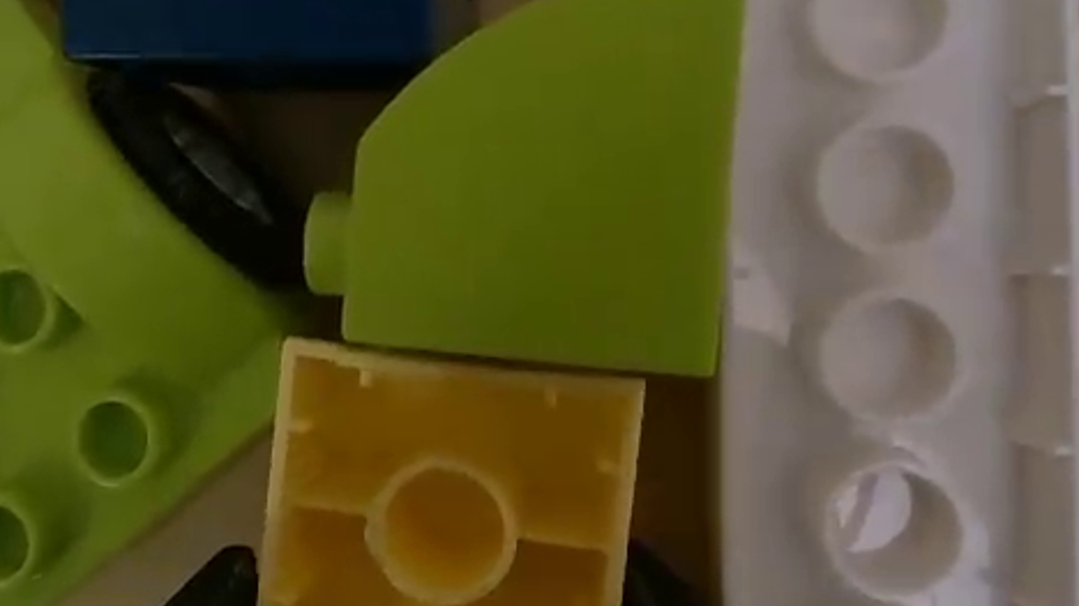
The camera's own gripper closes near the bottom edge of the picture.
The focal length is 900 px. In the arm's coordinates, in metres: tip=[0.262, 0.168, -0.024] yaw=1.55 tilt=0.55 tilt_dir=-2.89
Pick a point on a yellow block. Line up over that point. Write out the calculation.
Yellow block: at (455, 395)
Where the gripper would land: (430, 595)
Gap right in the image ≈ 0.006 m
Gap up in the image ≈ 0.022 m
Image right, in the arm's axes = (cos(yaw), sin(yaw)) = (cos(1.55), sin(1.55)) = (0.021, 1.000)
Image up, in the arm's axes = (-sin(yaw), cos(yaw)) = (-1.000, 0.021)
Move = gap right × image right + gap up × image up = 0.006 × (0.021, 1.000) + 0.022 × (-1.000, 0.021) = (-0.022, 0.006) m
Target = tip + move = (0.262, 0.168) + (-0.022, 0.006) = (0.240, 0.174) m
Distance to move = √((-0.022)² + 0.006²) = 0.023 m
Lined up before moving (within 0.02 m)? 0.023 ≥ 0.02, so no
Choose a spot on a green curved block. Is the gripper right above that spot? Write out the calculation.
Green curved block: at (556, 203)
Where the gripper would land: (430, 595)
Gap right in the image ≈ 0.014 m
Gap up in the image ≈ 0.037 m
Image right, in the arm's axes = (cos(yaw), sin(yaw)) = (cos(1.55), sin(1.55)) = (0.021, 1.000)
Image up, in the arm's axes = (-sin(yaw), cos(yaw)) = (-1.000, 0.021)
Move = gap right × image right + gap up × image up = 0.014 × (0.021, 1.000) + 0.037 × (-1.000, 0.021) = (-0.037, 0.015) m
Target = tip + move = (0.262, 0.168) + (-0.037, 0.015) = (0.225, 0.183) m
Distance to move = √((-0.037)² + 0.015²) = 0.040 m
Lined up (within 0.02 m)? 0.040 ≥ 0.02, so no
